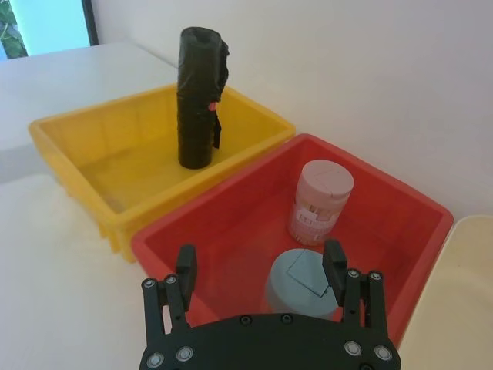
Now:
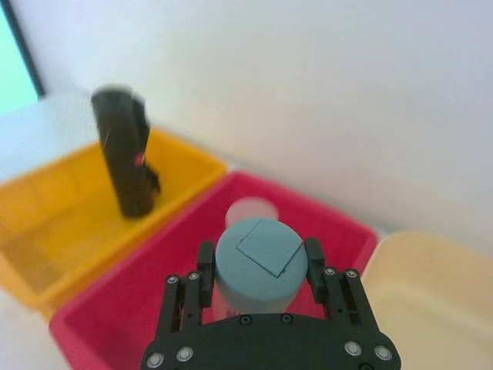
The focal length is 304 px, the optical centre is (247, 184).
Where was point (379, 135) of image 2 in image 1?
[462, 118]
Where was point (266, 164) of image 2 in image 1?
[324, 138]
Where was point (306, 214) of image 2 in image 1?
[376, 187]
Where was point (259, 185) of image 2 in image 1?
[329, 151]
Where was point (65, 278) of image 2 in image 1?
[141, 205]
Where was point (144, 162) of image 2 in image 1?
[215, 111]
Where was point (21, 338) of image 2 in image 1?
[84, 260]
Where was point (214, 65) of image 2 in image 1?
[291, 27]
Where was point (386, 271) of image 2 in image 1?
[449, 258]
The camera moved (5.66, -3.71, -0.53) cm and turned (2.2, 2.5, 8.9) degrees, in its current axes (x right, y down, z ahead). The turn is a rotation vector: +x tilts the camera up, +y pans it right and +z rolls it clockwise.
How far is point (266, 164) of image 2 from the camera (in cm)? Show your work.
Match in image 1: (324, 138)
Lens distortion: small
Without the rotation = (324, 138) rotated by (-2.2, -2.5, -8.9) degrees = (303, 140)
Shift in x = 303 - 266 = 37 px
Pixels from centre = 303 - 247 = 56 px
Depth = (focal length * move right - pixels from centre * move ahead) / shift = (304 * 5.66 - 56 * (-0.53)) / 37 = (1720.64 - (-29.68)) / 37 = 1750.32 / 37 = 47.3 cm
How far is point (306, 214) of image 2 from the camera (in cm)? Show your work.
Match in image 1: (376, 187)
Lens distortion: small
Without the rotation = (376, 187) rotated by (-2.2, -2.5, -8.9) degrees = (360, 180)
Shift in x = 360 - 306 = 54 px
Pixels from centre = 360 - 247 = 113 px
Depth = (focal length * move right - pixels from centre * move ahead) / shift = (304 * 5.66 - 113 * (-0.53)) / 54 = (1720.64 - (-59.89)) / 54 = 1780.53 / 54 = 33.0 cm
